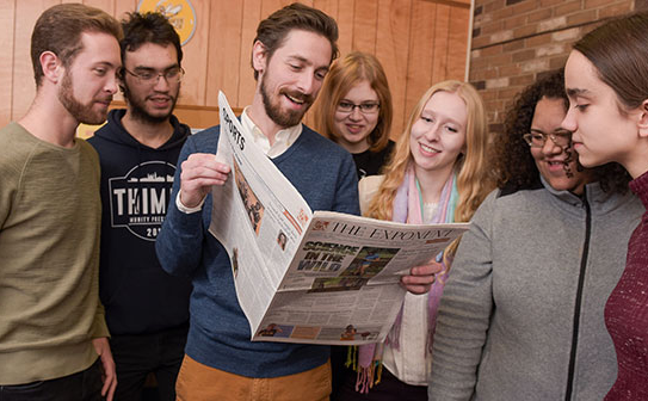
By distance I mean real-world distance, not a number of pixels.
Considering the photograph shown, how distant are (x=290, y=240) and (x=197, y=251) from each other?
1.55ft

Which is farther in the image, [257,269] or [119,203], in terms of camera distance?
[119,203]

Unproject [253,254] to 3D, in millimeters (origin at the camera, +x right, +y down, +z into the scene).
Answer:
(-156, 121, 1177)

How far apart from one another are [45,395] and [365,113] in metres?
1.52

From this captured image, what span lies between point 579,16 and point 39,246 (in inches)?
129

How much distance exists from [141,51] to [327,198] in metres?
1.01

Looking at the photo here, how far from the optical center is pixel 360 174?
86.8 inches

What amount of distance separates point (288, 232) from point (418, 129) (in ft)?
2.88

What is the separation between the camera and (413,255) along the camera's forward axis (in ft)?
3.88

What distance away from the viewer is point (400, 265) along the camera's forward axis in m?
1.21

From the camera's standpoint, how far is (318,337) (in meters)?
1.31

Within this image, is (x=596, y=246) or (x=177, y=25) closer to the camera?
(x=596, y=246)

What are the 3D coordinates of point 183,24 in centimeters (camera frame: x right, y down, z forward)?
(-88, -109, 332)

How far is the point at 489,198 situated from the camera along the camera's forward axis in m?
1.40

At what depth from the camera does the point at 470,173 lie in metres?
1.74

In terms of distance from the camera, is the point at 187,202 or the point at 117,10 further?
the point at 117,10

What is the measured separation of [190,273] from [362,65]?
1202mm

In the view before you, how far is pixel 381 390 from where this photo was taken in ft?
5.42

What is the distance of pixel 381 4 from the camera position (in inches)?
152

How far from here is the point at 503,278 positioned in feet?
4.16

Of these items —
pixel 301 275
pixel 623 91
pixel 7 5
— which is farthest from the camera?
pixel 7 5

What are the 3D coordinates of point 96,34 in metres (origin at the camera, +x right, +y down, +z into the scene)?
(-0.64, -0.47, 1.49)

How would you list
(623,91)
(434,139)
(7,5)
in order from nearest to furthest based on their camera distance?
(623,91) < (434,139) < (7,5)
